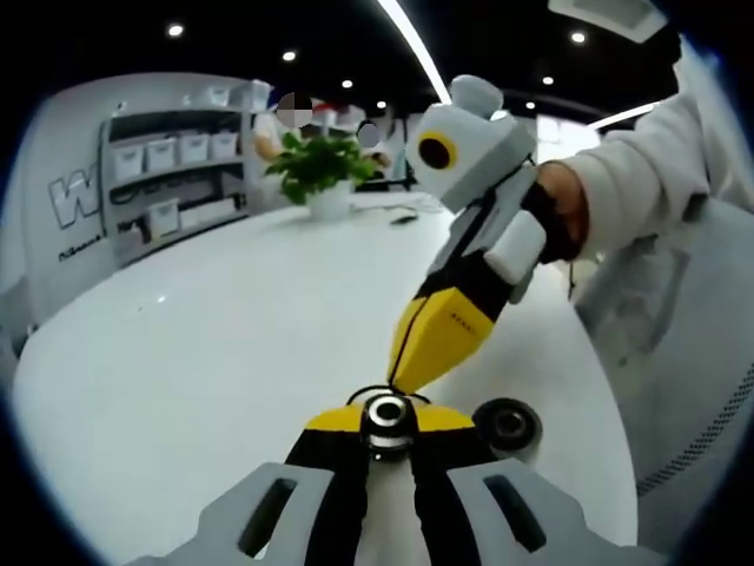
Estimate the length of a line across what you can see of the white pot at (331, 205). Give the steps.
Real size ≈ 14.6 cm
Edge pixels: (309, 214), (349, 196)
Size in the image = sqrt((349 - 309)^2 + (214 - 196)^2) = 44 px
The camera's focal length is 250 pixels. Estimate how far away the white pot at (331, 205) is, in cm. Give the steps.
Depth = focal length * real size / size in the image = 250 * 14.6 / 44 = 83.0 cm
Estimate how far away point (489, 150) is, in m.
0.117
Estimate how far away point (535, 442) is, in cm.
9.5
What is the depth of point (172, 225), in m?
1.555
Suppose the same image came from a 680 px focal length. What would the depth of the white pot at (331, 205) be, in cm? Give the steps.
Depth = focal length * real size / size in the image = 680 * 14.6 / 44 = 225.6 cm
